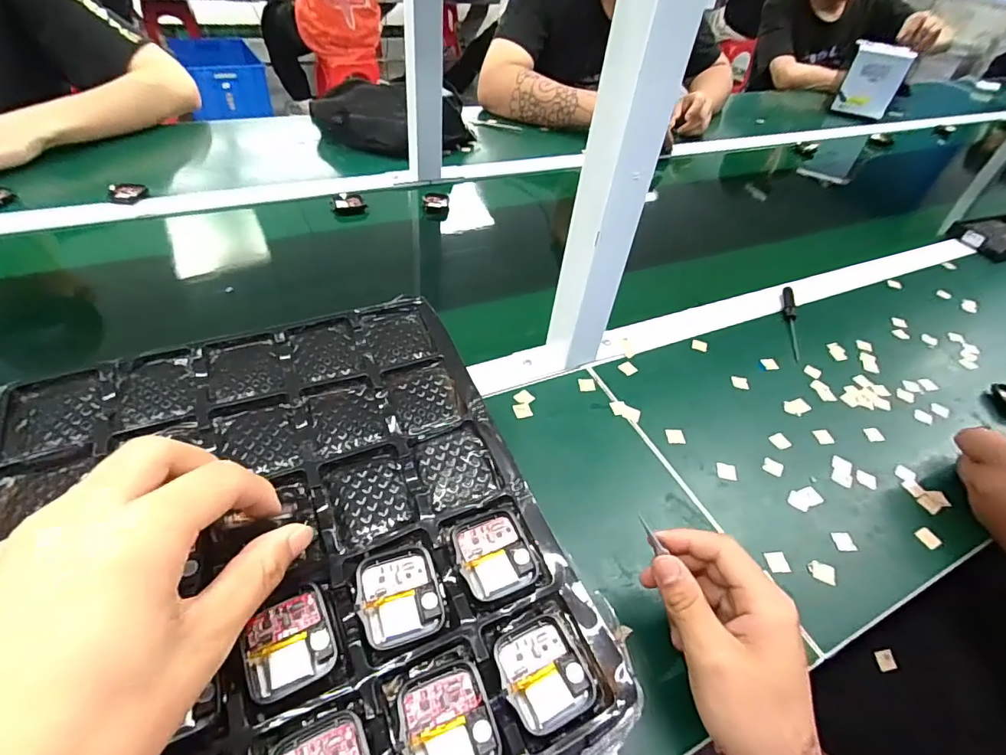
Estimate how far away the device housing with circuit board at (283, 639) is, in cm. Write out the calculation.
Endpoints: (244, 669), (332, 627)
Actual size ≈ 4.3 cm
Size in pixels = √((332 - 244)² + (669 - 627)²) = 98 px
Focal length ≈ 500 px
Distance = focal length · actual size / size in pixels = 500 · 4.3 / 98 = 21.9 cm
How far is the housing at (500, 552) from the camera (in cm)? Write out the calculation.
Endpoints: (467, 524), (503, 597)
Actual size ≈ 4.2 cm
Size in pixels = √((503 - 467)² + (597 - 524)²) = 81 px
Distance = focal length · actual size / size in pixels = 500 · 4.2 / 81 = 25.9 cm
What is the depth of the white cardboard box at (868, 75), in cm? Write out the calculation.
Endpoints: (889, 44), (858, 116)
Actual size ≈ 19.4 cm
Size in pixels = √((889 - 858)² + (116 - 44)²) = 78 px
Distance = focal length · actual size / size in pixels = 500 · 19.4 / 78 = 124.4 cm
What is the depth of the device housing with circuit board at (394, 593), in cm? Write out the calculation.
Endpoints: (375, 559), (404, 645)
Actual size ≈ 4.3 cm
Size in pixels = √((404 - 375)² + (645 - 559)²) = 91 px
Distance = focal length · actual size / size in pixels = 500 · 4.3 / 91 = 23.6 cm
